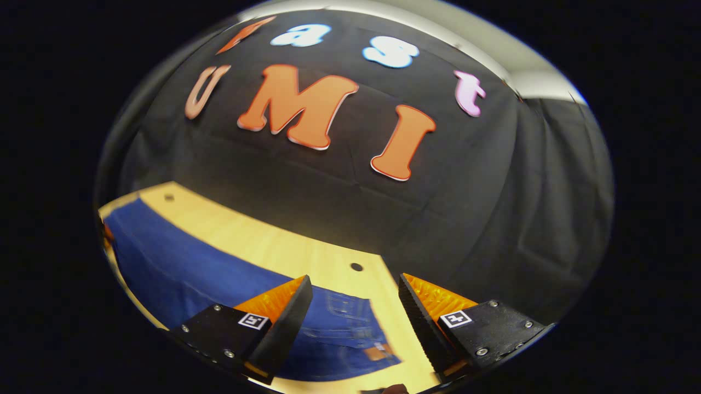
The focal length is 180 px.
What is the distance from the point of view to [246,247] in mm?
441

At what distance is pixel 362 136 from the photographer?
490 millimetres

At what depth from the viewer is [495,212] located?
22.53 inches

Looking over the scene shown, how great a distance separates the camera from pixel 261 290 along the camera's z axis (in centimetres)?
30.6

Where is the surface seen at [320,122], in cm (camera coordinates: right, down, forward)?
(-9.2, -26.1, 45.8)

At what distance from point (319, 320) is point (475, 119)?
2.826ft

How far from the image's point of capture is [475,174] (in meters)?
0.553

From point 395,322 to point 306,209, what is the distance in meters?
0.477

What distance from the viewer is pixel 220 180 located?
1.660ft

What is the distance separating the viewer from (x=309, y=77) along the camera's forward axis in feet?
1.291

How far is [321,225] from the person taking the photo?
2.001ft

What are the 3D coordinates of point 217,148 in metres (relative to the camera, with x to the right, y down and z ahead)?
(-0.471, -0.212, 0.453)

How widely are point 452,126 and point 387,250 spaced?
0.590 meters

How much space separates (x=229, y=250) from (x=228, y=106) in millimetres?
523

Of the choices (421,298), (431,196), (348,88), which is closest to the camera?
(421,298)

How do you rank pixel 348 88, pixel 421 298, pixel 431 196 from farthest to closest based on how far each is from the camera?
pixel 431 196, pixel 348 88, pixel 421 298

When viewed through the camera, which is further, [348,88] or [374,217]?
[374,217]

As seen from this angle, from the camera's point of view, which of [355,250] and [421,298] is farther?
[355,250]

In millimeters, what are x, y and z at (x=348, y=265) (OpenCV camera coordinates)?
(-12, 242, 550)

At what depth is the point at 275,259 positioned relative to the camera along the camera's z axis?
44.5 cm

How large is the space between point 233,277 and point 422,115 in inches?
29.11

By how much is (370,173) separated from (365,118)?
19.6cm

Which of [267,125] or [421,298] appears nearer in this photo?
[421,298]
